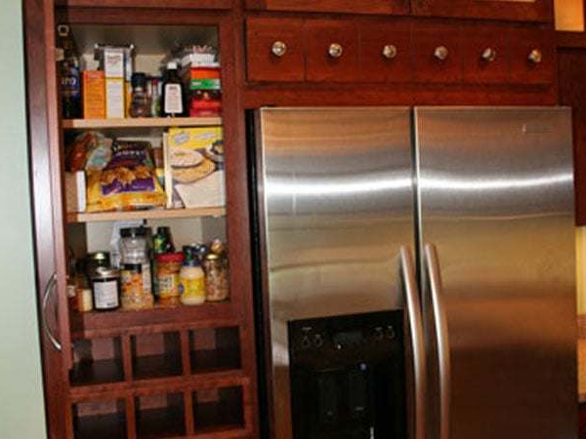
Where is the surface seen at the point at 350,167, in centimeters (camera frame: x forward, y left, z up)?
(172, -15, 13)

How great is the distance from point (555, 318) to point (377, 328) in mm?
546

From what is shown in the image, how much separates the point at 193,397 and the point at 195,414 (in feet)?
0.36

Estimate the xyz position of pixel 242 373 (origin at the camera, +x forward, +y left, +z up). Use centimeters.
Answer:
(179, 14, -41)

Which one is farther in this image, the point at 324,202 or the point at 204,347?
the point at 204,347

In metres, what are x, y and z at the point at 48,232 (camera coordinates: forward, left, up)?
(1.66, 0.61, -0.03)

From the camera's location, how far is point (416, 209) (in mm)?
1776

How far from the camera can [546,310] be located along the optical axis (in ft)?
6.23

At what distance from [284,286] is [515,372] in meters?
0.72

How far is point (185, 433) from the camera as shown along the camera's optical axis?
1.78 metres

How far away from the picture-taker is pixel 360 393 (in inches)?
70.4

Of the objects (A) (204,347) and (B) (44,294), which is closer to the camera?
(B) (44,294)

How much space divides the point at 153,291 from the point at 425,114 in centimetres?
89

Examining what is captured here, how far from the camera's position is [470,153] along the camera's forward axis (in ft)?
5.90

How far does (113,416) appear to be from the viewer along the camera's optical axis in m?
1.98

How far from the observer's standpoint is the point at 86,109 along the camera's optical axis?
1784 mm

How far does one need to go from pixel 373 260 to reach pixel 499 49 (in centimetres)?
76

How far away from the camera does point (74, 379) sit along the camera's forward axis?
1.79 m

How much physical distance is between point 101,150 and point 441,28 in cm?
103

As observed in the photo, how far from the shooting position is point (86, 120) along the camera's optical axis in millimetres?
1725

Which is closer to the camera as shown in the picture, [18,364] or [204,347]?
[18,364]
